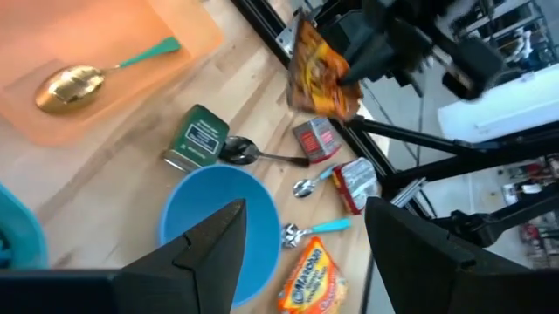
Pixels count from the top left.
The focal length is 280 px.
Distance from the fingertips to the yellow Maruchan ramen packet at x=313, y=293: 34.6 centimetres.
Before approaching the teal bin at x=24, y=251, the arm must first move 17.6 centimetres left and 6.1 centimetres down.
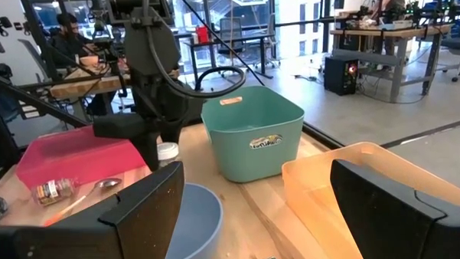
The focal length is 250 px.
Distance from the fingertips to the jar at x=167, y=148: 32.4 centimetres.
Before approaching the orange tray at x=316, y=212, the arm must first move 8.9 centimetres right and 15.6 centimetres down.
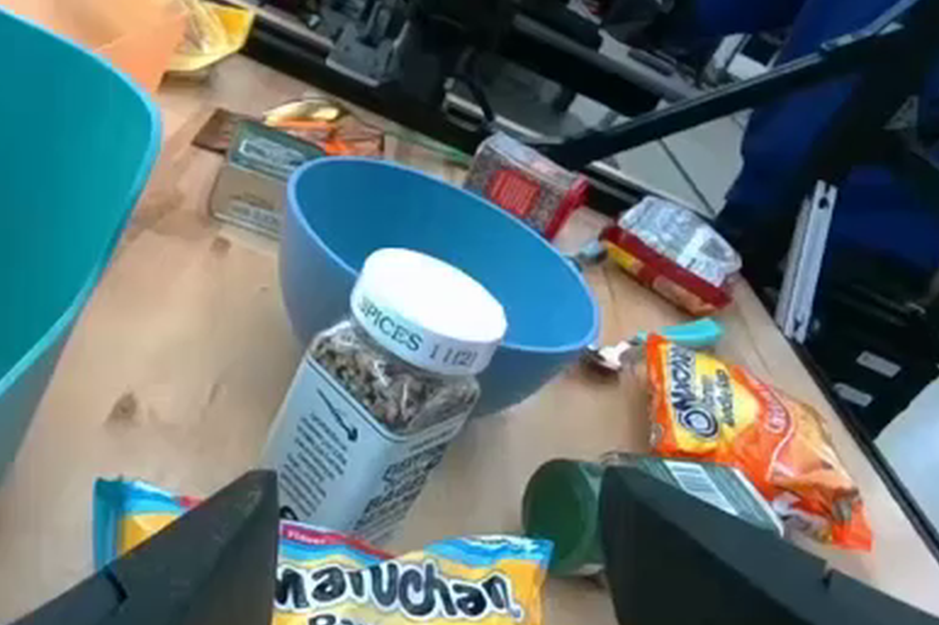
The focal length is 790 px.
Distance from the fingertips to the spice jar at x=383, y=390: 11.0 centimetres.
